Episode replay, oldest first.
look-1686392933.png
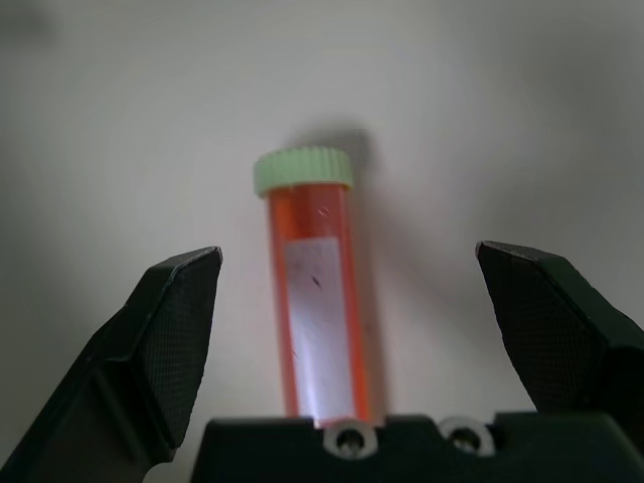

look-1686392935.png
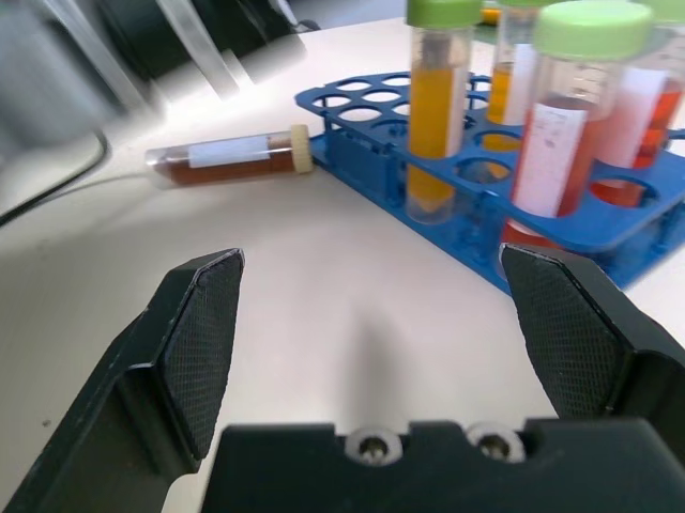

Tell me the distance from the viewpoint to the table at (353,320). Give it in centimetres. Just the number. 19.1
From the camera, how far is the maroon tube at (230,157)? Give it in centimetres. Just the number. 28.7
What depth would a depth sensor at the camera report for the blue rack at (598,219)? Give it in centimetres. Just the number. 16.9
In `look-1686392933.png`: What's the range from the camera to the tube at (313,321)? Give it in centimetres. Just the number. 12.6
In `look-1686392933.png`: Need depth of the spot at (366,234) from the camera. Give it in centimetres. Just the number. 14.6
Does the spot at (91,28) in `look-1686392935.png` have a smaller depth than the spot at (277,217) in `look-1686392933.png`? nope
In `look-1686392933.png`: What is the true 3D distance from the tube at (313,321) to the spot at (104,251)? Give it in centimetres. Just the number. 8.8
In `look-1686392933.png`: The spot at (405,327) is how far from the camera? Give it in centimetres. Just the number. 14.2
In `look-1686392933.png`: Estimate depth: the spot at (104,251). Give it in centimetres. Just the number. 15.3
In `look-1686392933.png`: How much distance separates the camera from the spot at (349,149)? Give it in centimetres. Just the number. 14.9
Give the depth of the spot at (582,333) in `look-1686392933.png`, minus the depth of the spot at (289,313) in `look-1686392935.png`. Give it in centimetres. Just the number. -13.3
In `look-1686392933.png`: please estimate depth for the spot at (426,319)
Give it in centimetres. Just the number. 14.1
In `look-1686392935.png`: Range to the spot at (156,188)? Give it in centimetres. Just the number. 30.2
